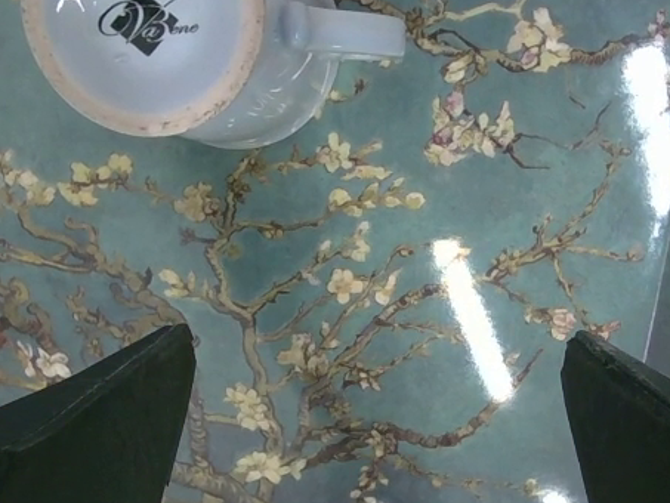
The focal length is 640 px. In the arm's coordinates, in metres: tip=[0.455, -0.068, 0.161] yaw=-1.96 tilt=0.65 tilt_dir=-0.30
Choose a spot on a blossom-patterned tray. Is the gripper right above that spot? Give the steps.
Blossom-patterned tray: at (385, 258)
Going straight down, the gripper lands at: (390, 243)
Error right in the picture: about -0.002 m
Error up in the picture: about -0.007 m
Picture right, in the arm's axes = (cos(yaw), sin(yaw)) = (cos(-1.96), sin(-1.96)) = (-0.379, -0.925)
Picture up, in the arm's axes = (-sin(yaw), cos(yaw)) = (0.925, -0.379)
Move = error right * picture right + error up * picture up = -0.002 * (-0.379, -0.925) + (-0.007) * (0.925, -0.379) = (-0.006, 0.005) m
New position = tip + move = (0.455, -0.068) + (-0.006, 0.005) = (0.449, -0.063) m
Length of the move = sqrt((-0.006)^2 + 0.005^2) = 0.008 m
Lined up (within 0.02 m)? 0.008 < 0.02, so yes
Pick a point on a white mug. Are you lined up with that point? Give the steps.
White mug: at (188, 31)
Going straight down, the gripper lands at: (390, 243)
Error right in the picture: about -0.054 m
Error up in the picture: about 0.075 m
Picture right, in the arm's axes = (cos(yaw), sin(yaw)) = (cos(-1.96), sin(-1.96)) = (-0.379, -0.925)
Picture up, in the arm's axes = (-sin(yaw), cos(yaw)) = (0.925, -0.379)
Move = error right * picture right + error up * picture up = -0.054 * (-0.379, -0.925) + 0.075 * (0.925, -0.379) = (0.090, 0.022) m
New position = tip + move = (0.455, -0.068) + (0.090, 0.022) = (0.545, -0.046) m
Length of the move = sqrt(0.090^2 + 0.022^2) = 0.093 m
Lined up (within 0.02 m)? 0.093 >= 0.02, so no
